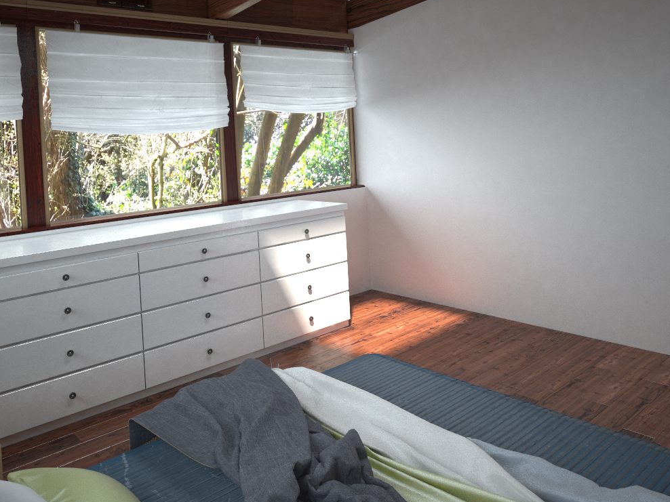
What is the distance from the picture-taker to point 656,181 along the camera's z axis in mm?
3418

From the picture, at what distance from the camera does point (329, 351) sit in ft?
12.9

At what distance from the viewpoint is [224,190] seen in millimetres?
4347

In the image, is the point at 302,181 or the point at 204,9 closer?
the point at 204,9

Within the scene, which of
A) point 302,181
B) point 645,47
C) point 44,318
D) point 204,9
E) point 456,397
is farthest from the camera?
point 302,181

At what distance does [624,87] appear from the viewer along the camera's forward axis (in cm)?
342

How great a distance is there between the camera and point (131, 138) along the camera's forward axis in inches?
151

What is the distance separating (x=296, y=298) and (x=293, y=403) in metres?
1.78

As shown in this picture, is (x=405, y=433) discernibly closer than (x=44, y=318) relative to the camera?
Yes

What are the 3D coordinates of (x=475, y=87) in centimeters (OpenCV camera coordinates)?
(103, -118, 417)

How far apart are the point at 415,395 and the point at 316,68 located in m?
3.03

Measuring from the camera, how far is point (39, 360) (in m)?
2.98

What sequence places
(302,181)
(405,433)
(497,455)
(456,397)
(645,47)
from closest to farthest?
(497,455), (405,433), (456,397), (645,47), (302,181)

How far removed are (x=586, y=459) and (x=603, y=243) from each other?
2.03 m

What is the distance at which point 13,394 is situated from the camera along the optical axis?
2.92 metres

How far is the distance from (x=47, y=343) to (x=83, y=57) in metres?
1.69

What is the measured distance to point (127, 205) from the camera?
12.8 feet

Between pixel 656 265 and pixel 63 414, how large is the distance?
3316 millimetres

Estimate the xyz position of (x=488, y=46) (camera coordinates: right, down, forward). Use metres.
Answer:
(1.09, -1.44, 4.02)

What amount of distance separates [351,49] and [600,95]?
88.7 inches

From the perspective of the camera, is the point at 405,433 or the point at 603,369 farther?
the point at 603,369

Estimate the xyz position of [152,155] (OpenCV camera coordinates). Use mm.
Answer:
(-1235, -640, 3950)

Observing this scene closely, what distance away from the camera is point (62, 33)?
11.1 ft
